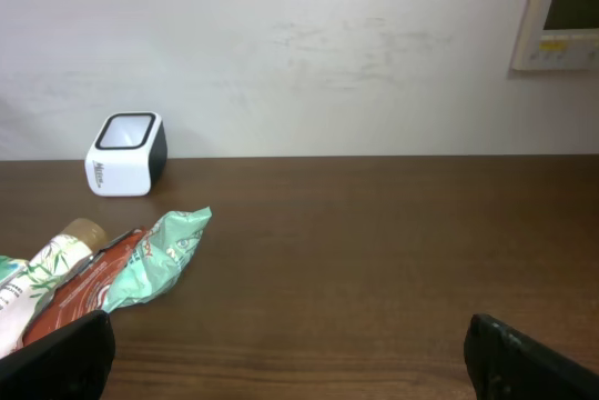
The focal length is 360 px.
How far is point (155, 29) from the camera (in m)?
0.541
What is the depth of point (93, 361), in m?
0.086
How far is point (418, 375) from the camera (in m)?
0.267
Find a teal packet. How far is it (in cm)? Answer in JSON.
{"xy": [163, 251], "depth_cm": 32.9}
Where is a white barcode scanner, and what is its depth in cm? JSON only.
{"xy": [127, 157], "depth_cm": 49.5}
